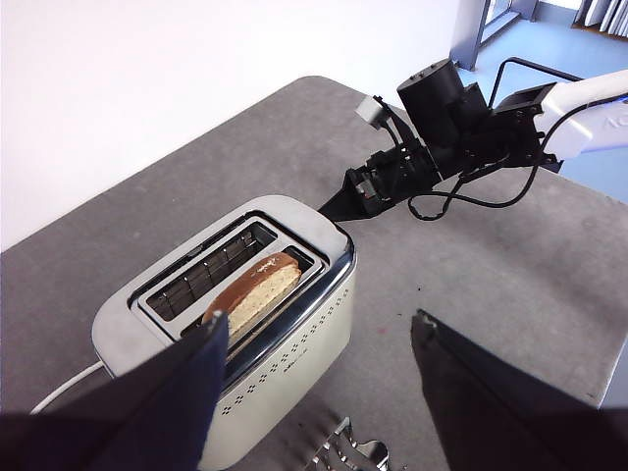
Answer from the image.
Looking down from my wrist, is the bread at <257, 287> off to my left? Yep
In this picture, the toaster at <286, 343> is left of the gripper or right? Left
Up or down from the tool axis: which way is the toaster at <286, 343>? Down
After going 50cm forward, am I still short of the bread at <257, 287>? Nope
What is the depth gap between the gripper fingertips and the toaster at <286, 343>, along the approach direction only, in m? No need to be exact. 0.23m
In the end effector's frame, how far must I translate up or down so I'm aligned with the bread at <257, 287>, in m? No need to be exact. 0.10m down
